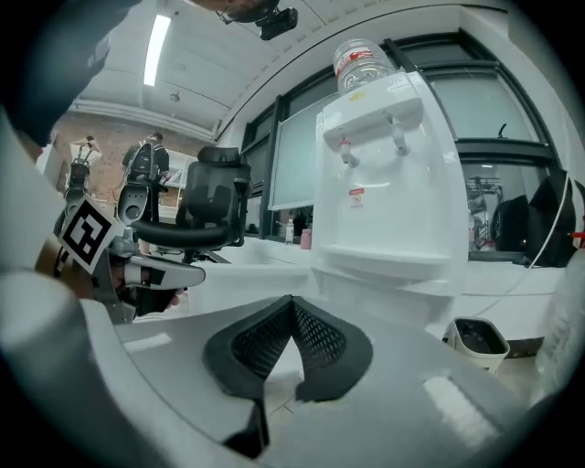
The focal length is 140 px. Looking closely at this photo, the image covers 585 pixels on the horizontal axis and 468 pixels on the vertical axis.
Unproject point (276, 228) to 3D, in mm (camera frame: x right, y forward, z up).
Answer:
(-191, 1604, 14)

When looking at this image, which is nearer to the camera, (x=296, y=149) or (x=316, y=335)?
(x=316, y=335)

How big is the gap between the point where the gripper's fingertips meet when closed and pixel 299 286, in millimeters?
224

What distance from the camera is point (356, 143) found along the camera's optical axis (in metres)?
0.27

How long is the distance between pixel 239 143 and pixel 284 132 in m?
1.07

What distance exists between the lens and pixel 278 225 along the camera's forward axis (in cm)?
161.0

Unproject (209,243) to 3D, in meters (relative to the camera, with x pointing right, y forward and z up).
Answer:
(-0.330, 0.500, -0.057)

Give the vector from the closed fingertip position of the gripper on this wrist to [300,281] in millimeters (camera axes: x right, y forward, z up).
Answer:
(25, 207, -69)

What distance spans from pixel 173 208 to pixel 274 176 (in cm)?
216.3

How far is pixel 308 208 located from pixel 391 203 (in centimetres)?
109.5

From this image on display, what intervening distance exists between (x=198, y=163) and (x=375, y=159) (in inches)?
47.46

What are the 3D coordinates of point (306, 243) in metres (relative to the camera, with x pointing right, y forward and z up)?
(0.091, 0.903, -0.095)

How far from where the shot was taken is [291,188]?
139.9cm

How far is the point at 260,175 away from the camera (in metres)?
1.82

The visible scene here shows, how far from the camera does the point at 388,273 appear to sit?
0.597ft

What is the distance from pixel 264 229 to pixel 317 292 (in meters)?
1.28

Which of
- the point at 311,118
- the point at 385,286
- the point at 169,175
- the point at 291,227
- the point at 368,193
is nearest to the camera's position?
the point at 385,286

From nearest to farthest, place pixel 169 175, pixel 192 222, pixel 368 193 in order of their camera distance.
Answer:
pixel 368 193 → pixel 192 222 → pixel 169 175

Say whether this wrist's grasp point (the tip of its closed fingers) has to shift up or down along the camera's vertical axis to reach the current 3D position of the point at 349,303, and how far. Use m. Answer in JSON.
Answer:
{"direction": "down", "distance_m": 0.113}

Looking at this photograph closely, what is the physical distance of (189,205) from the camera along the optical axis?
84.1 cm

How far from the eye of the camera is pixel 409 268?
15.8 cm

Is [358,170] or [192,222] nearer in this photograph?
[358,170]

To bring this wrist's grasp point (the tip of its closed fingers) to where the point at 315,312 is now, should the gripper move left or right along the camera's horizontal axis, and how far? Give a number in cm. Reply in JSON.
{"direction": "right", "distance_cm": 2.1}

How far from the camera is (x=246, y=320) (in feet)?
0.23

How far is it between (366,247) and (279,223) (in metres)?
1.39

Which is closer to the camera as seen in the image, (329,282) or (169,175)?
(329,282)

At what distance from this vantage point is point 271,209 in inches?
61.29
